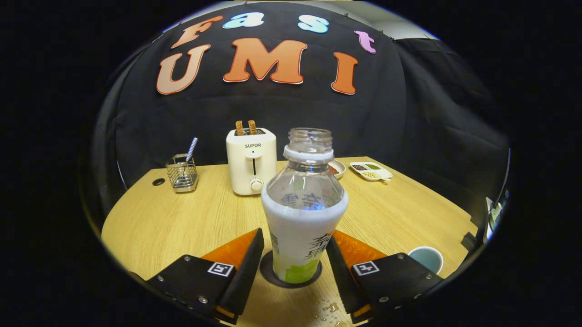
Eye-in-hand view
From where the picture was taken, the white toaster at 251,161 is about 31.2 centimeters away.
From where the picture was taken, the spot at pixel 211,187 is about 35.9 centimeters away.
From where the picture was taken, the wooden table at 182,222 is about 21.8 centimeters away.
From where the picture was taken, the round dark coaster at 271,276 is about 15.2 centimeters away.
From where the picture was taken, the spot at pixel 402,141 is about 91.1 centimeters away.
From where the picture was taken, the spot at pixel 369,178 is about 48.4 centimeters away.
